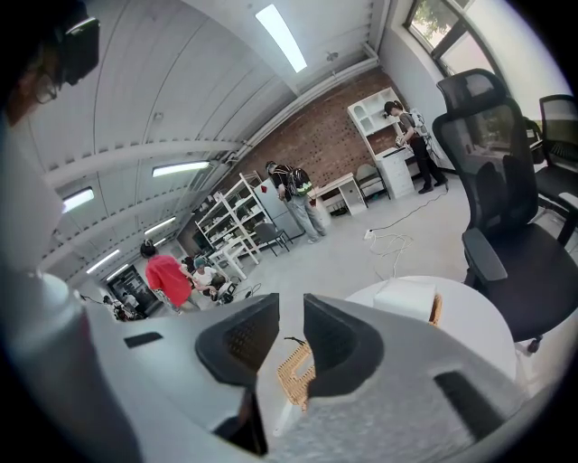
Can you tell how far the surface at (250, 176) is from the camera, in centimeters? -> It's roughly 344.7 centimeters from the lens.
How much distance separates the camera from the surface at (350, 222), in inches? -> Roughly 96.4 inches.
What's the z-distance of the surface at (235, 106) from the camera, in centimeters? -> The depth is 194.0 centimeters.
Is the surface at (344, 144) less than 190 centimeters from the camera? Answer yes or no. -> No.
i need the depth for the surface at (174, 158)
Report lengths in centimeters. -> Somewhere near 221.0 centimeters.
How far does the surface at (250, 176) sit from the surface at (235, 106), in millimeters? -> I get 1756 millimeters.
